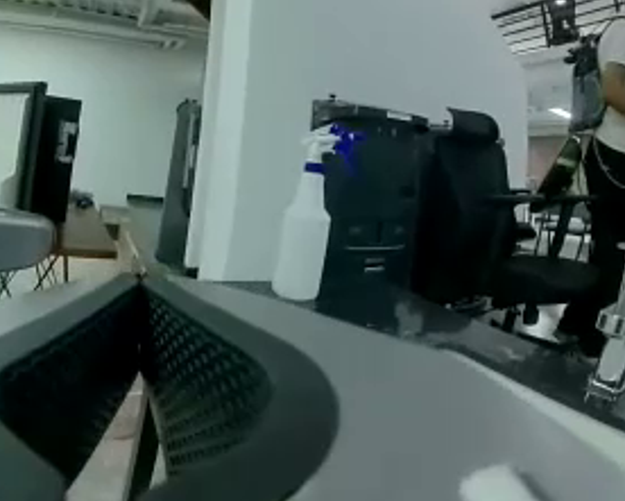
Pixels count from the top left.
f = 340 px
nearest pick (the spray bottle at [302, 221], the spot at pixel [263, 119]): The spray bottle at [302, 221].
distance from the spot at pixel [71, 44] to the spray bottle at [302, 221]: 397 centimetres.
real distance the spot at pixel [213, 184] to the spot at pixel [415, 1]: 241 centimetres.
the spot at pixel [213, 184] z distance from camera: 103 centimetres.
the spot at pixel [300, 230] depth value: 58 centimetres.
